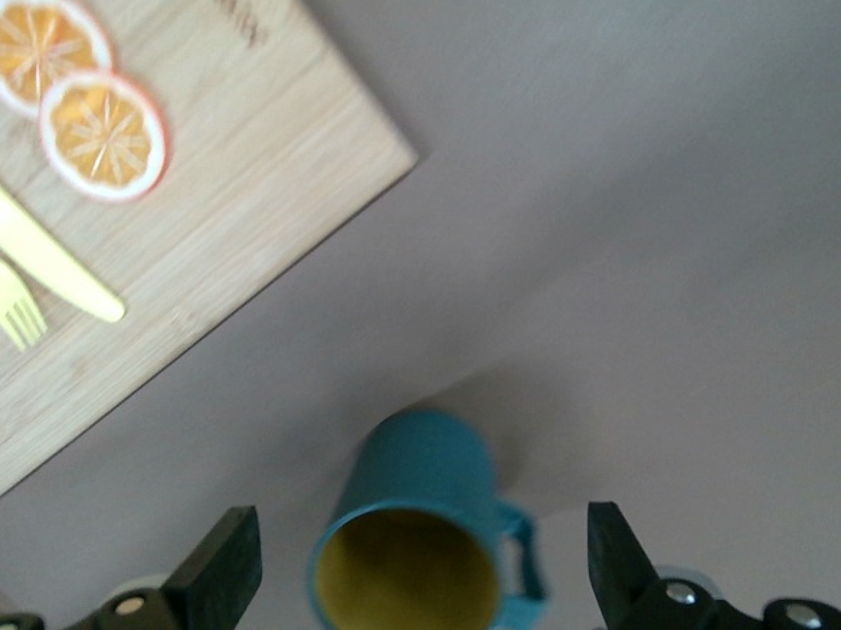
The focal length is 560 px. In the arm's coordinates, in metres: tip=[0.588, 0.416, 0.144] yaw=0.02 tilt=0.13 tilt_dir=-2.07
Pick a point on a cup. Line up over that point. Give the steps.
Cup: at (382, 604)
Spot straight below the gripper: (456, 360)
Gap right in the image ≈ -0.029 m
Gap up in the image ≈ -0.087 m
Image right, in the arm's axes = (cos(yaw), sin(yaw)) = (cos(0.02), sin(0.02)) = (1.000, 0.020)
Image up, in the arm's axes = (-sin(yaw), cos(yaw)) = (-0.020, 1.000)
Move = gap right × image right + gap up × image up = -0.029 × (1.000, 0.020) + (-0.087) × (-0.020, 1.000) = (-0.027, -0.088) m
Goal = tip + move = (0.588, 0.416) + (-0.027, -0.088) = (0.561, 0.328) m
Distance to move = √((-0.027)² + (-0.088)²) = 0.092 m
Already lined up (within 0.02 m)? 0.092 ≥ 0.02, so no
